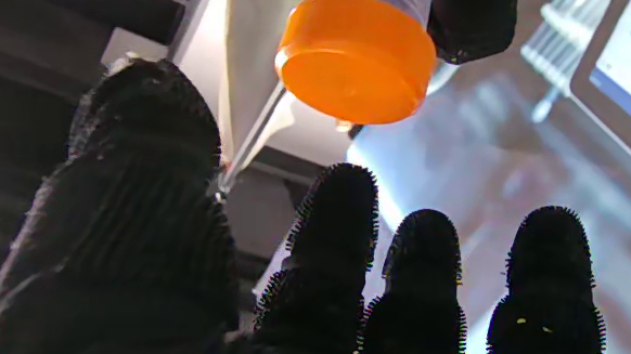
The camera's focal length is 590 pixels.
Is it more than 49 cm from the camera to the point at (584, 80)? (yes/no) Answer: yes
Depth estimate for the point at (67, 23), please. Round it. Answer in a sentence. Answer: The photo places the point at (67, 23) at a depth of 480 cm.
Checking: how far is the point at (246, 99) from my camera right now? Round it. Answer in a sentence. Answer: From where the picture was taken, the point at (246, 99) is about 174 cm away.
From the camera, how far is the point at (623, 252)? Round it. Answer in a sentence. Answer: The point at (623, 252) is at a depth of 66 cm.
Where along the depth axis is the point at (528, 28), counting from the camera? Round it. Answer in a sentence. Answer: The distance between the lens and the point at (528, 28) is 93 cm.
Given 220 cm, is the point at (137, 0) nearer the camera than that? (yes/no) Answer: no
Estimate how far from the lens the point at (494, 223) is. Round it. Answer in a sentence. Answer: From the viewpoint of this photo, the point at (494, 223) is 86 cm away.
